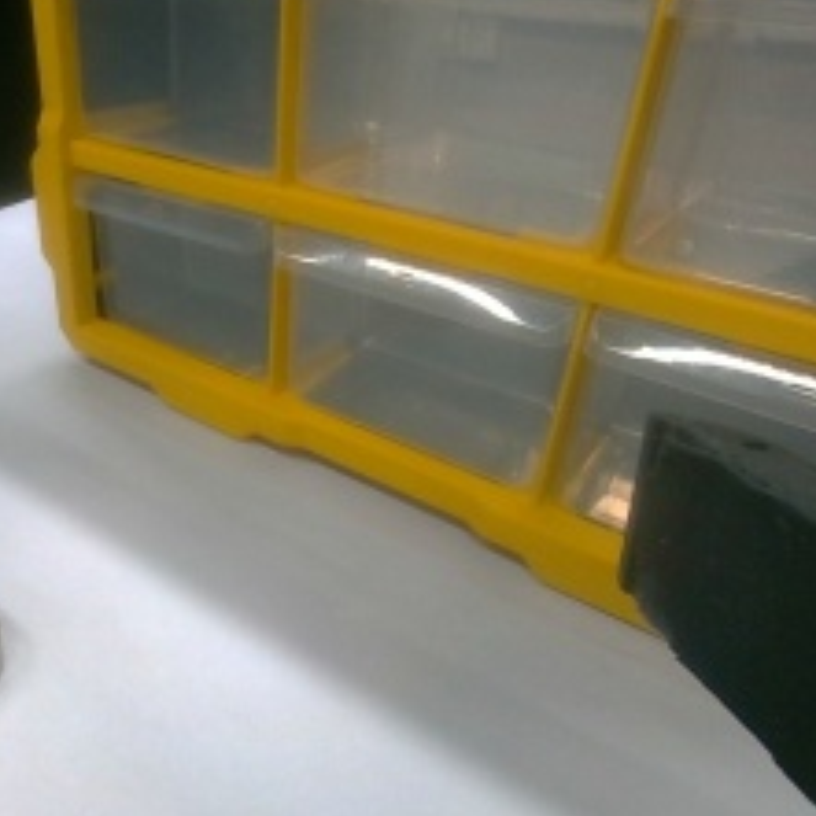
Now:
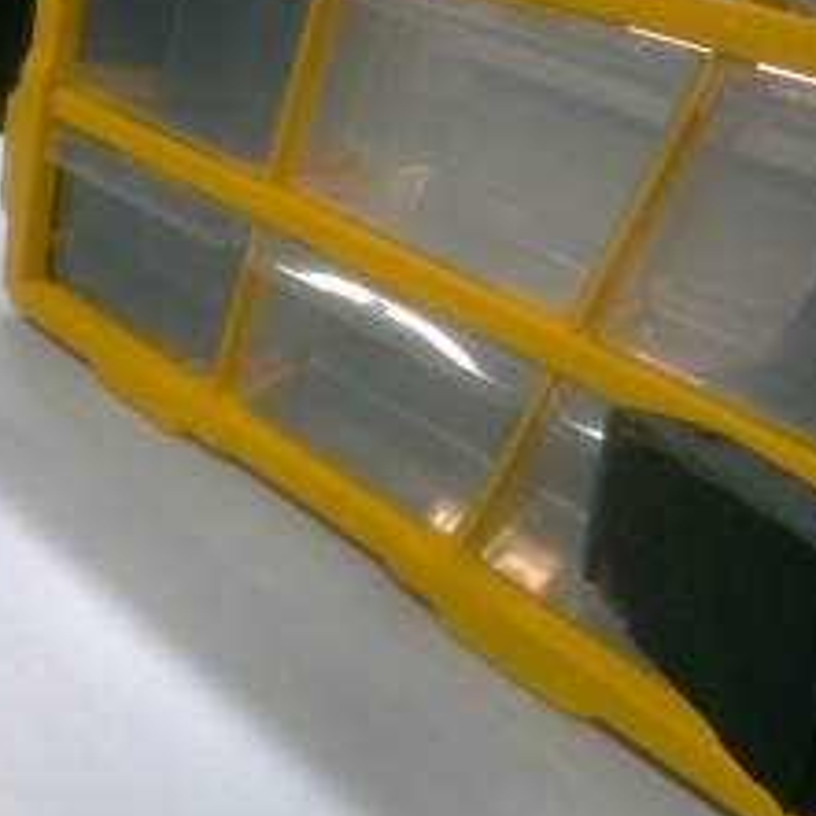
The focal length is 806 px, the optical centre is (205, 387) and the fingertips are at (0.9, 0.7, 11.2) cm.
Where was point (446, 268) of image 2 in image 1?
[463, 225]
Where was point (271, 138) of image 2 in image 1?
[273, 140]
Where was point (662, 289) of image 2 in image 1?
[693, 197]
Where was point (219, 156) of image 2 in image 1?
[229, 168]
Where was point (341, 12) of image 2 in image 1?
[313, 7]
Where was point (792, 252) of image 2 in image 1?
out of view
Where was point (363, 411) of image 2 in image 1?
[418, 382]
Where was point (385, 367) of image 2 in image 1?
[434, 335]
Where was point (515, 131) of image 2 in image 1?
[505, 78]
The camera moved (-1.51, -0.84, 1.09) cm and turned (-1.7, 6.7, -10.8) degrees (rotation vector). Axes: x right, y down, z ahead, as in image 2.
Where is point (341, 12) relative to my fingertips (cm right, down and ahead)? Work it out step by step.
In image 1: (313, 7)
Lens distortion: small
Without the rotation = (313, 7) rotated by (1.7, -6.7, 10.8) degrees = (291, 1)
Parallax in x = 291 - 341 = -50 px
Pixels from centre = 291 - 205 = 86 px
Depth = (focal length × move right - pixels from centre × move ahead) / parallax = (806 × (-1.51) - 86 × 1.09) / (-50) = (-1217.06 - 93.74) / (-50) = -1310.8 / (-50) = 26.2 cm
Right of the camera = (x - centre x) × depth / focal length = (341 - 205) × 26.2 / 806 = 4.4 cm
Down from the camera = (y - centre y) × depth / focal length = (12 - 387) × 26.2 / 806 = -12.2 cm
Offset = (right, down, depth) - fingertips = (4.4, -12.2, 26.2) - (0.9, 0.7, 11.2) = (3.5, -12.9, 15.0) cm
Between the fingers? no
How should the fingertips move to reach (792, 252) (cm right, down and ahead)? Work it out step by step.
In image 1: out of view, so can't triangulate
Depth by eye ≈ 20.7 cm
Right of the camera = (x - centre x) × depth / focal length = (792 - 205) × 20.7 / 806 = 15.1 cm
Down from the camera = (y - centre y) × depth / focal length = (252 - 387) × 20.7 / 806 = -3.5 cm
Offset = (right, down, depth) - fingertips = (15.1, -3.5, 20.7) - (0.9, 0.7, 11.2) = (14.2, -4.2, 9.5) cm
Between the fingers? no
